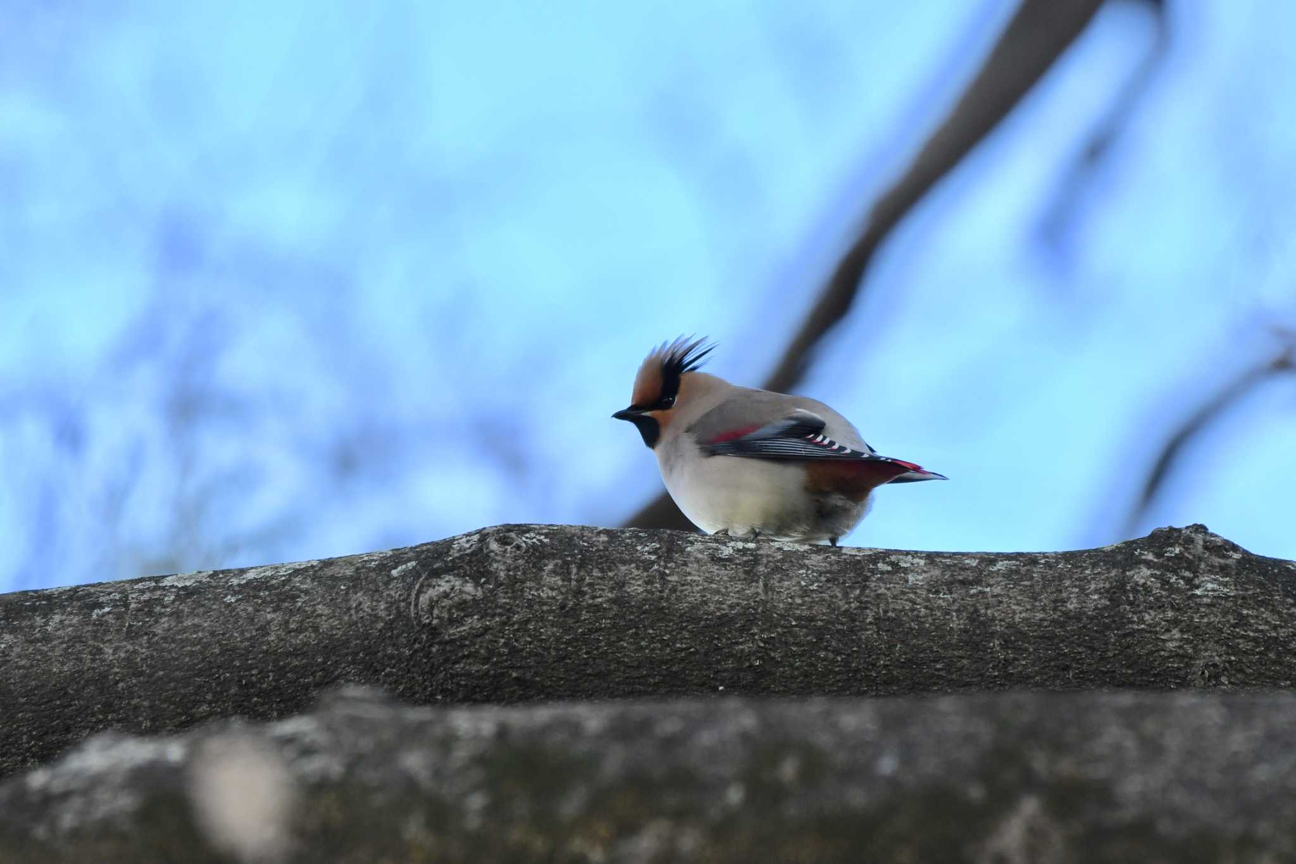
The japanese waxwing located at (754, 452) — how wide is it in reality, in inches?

3.0 in.

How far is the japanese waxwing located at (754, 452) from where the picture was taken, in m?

1.099 m.

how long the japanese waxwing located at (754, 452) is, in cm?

16.0 cm.

